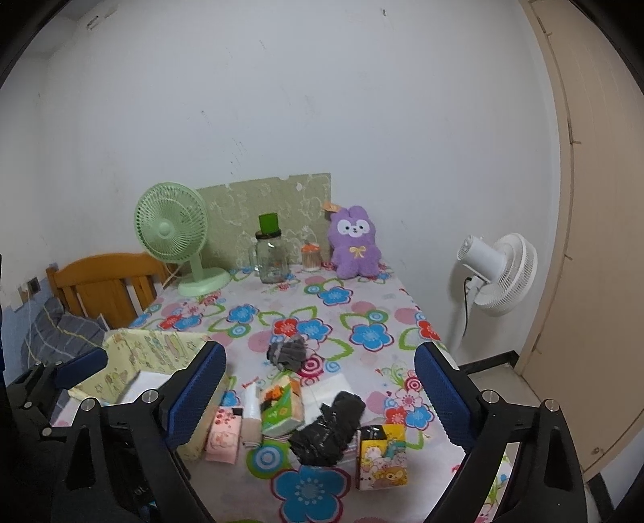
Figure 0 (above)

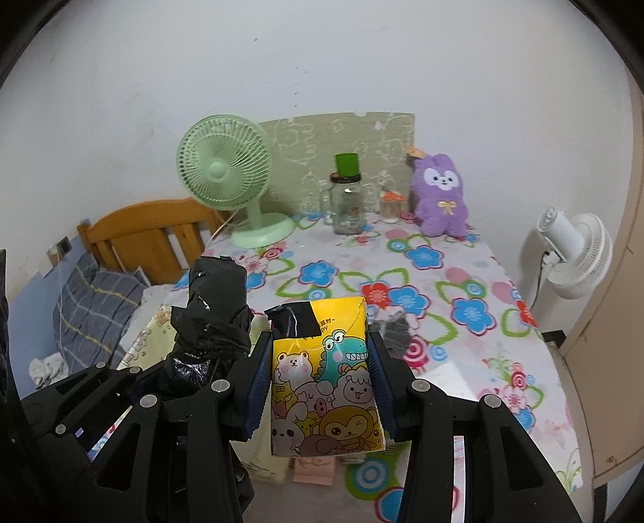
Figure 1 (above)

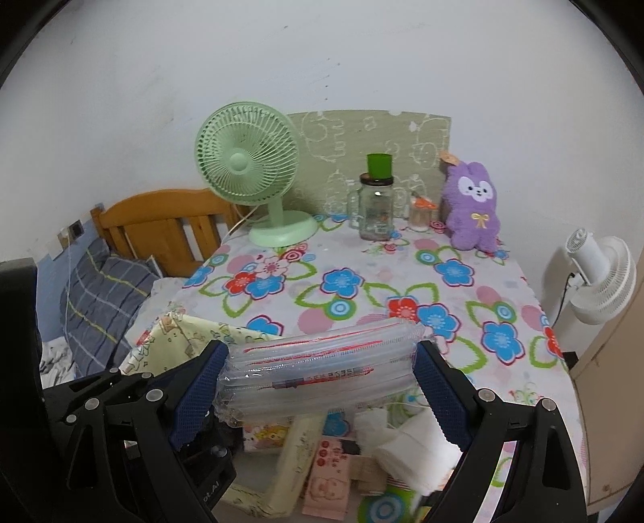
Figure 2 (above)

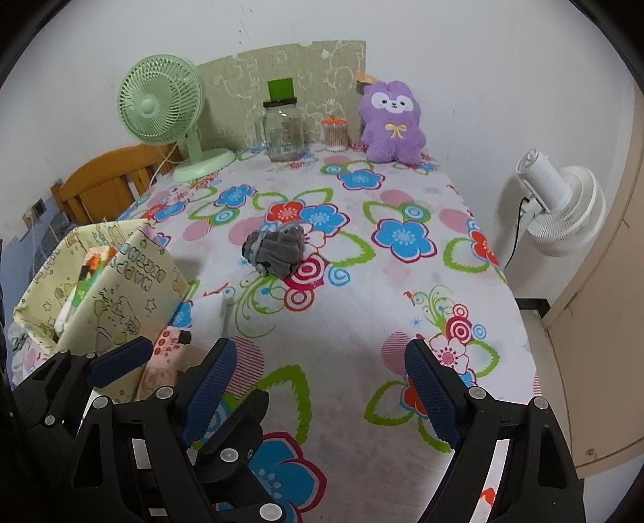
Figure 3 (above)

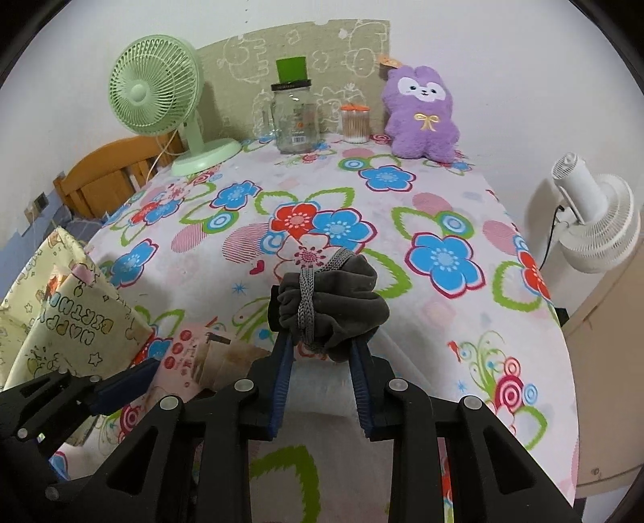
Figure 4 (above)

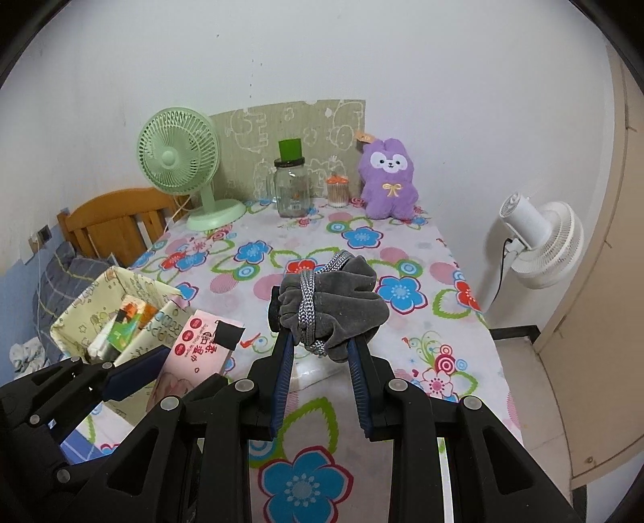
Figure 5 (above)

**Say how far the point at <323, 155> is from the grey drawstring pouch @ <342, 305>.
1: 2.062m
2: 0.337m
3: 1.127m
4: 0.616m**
4

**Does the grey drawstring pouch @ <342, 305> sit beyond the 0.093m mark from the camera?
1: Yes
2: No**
1

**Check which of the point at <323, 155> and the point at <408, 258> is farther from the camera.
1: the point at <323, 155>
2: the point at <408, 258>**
1

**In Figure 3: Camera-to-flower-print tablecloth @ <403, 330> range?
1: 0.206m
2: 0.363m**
1

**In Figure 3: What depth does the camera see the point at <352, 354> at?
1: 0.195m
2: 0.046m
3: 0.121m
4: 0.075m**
1

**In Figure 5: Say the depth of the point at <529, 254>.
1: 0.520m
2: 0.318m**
1

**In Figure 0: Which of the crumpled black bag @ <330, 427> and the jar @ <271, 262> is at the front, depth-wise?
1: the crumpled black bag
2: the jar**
1

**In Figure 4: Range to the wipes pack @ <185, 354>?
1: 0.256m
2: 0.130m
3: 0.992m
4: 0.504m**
2

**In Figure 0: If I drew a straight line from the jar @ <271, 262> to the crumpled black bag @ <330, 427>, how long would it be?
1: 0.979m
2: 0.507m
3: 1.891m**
2

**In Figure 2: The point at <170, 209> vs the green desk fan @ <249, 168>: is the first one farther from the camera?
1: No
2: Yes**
2

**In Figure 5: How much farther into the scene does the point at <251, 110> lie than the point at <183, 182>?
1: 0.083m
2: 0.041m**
1

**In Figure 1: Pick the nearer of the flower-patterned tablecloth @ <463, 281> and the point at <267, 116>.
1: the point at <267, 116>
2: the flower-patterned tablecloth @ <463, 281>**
2

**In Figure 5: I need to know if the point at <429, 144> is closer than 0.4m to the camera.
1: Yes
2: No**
2

